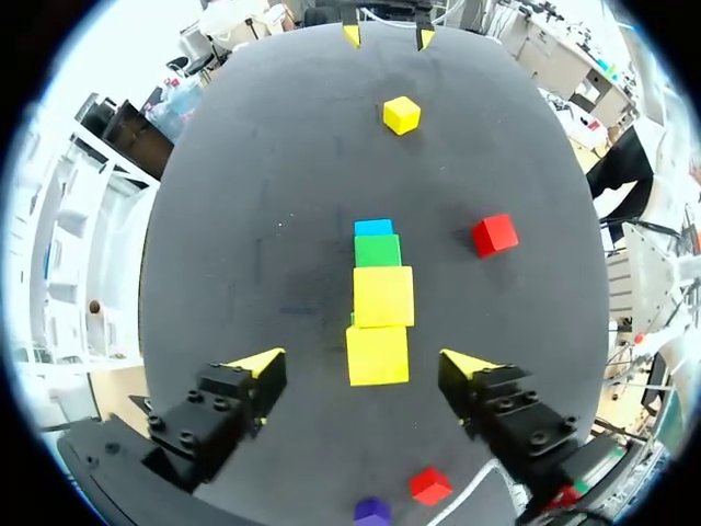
Is the point at (475, 231) in front of the point at (382, 292), as seen from the camera?
A) Yes
B) No
B

How far into the scene is the point at (192, 317), counting from the camera?
A) 41.6 cm
B) 21.0 cm
B

Which of the point at (414, 174) or the point at (510, 315) is the shorter distance from the camera?
A) the point at (510, 315)
B) the point at (414, 174)
A

How far away does the point at (462, 256) sit from the point where this was shot?
A) 20.7 cm
B) 5.7 cm
C) 10.9 cm
A

How far into the scene is the point at (188, 178), counting from the camera?
A) 45.1 cm
B) 24.4 cm
B

